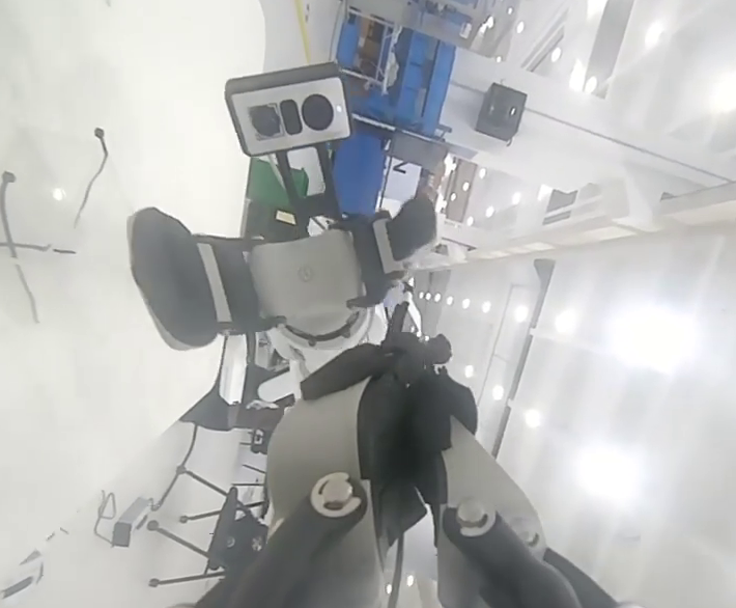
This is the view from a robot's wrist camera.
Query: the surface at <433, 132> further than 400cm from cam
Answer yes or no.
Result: yes
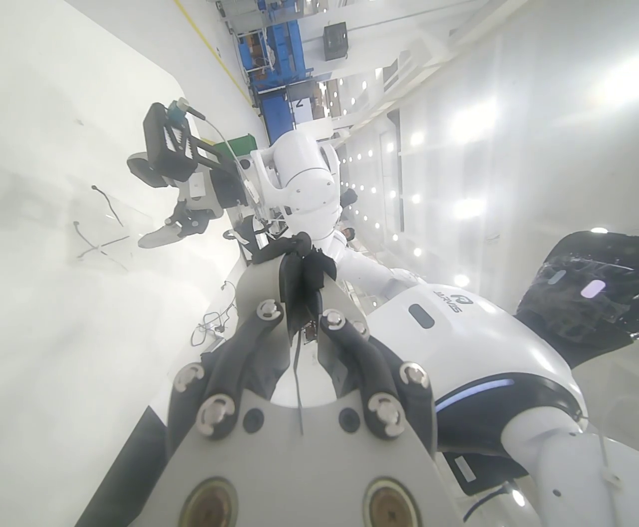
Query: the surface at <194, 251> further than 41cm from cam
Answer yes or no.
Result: yes
